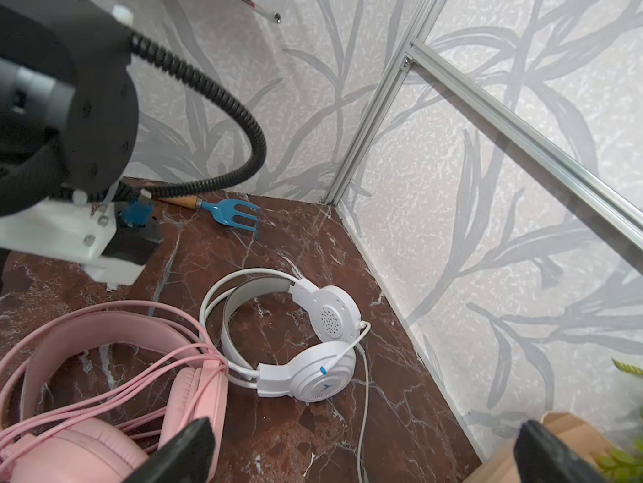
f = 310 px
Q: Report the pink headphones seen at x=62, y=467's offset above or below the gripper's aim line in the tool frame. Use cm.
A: 13.8 centimeters down
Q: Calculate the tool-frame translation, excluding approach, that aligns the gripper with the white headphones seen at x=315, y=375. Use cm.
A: 5.1 centimeters left, 19.7 centimeters down
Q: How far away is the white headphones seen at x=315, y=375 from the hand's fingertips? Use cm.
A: 29.2 centimeters
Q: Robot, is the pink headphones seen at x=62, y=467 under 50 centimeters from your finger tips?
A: Yes
